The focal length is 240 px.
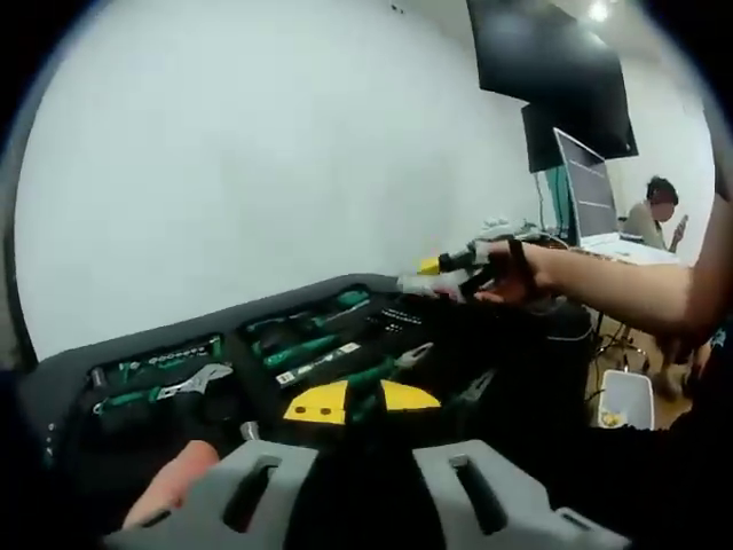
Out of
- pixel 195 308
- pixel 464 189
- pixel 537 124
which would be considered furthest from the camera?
pixel 464 189

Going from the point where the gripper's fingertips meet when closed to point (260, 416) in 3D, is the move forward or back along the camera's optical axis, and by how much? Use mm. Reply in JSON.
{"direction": "forward", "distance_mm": 34}

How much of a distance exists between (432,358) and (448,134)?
1.25 meters

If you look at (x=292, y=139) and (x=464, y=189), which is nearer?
(x=292, y=139)

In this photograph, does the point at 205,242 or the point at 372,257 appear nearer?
the point at 205,242

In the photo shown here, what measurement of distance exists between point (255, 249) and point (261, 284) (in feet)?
0.33

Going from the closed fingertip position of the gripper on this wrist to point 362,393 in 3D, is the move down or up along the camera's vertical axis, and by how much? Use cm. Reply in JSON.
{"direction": "down", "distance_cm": 5.2}

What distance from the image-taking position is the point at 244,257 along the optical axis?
0.60m

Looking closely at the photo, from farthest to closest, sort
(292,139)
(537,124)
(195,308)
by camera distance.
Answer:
(537,124) → (292,139) → (195,308)

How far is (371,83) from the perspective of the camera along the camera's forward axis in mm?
776

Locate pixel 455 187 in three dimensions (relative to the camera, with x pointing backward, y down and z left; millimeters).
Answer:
(-1167, -459, -443)

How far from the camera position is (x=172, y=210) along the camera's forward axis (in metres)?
0.45

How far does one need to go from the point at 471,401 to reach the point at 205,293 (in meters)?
0.64

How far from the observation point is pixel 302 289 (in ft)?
2.13

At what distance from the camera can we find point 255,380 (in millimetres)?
209

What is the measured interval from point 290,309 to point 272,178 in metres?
0.41

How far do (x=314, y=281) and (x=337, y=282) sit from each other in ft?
0.34

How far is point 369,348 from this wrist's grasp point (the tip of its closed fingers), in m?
0.15

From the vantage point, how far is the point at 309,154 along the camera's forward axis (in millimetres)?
681

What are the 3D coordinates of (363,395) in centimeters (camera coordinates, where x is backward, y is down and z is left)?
(-18.9, 10.3, 0.6)

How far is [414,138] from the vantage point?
95.1cm

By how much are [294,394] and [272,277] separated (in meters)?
0.53

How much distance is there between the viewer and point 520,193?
1719 millimetres

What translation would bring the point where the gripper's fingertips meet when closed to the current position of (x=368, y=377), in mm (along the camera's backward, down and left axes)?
(-91, 47, 0)

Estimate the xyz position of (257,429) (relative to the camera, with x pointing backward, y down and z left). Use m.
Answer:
(-0.144, 0.119, 0.088)

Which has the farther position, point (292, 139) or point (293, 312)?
point (292, 139)

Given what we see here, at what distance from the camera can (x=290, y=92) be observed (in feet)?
1.95
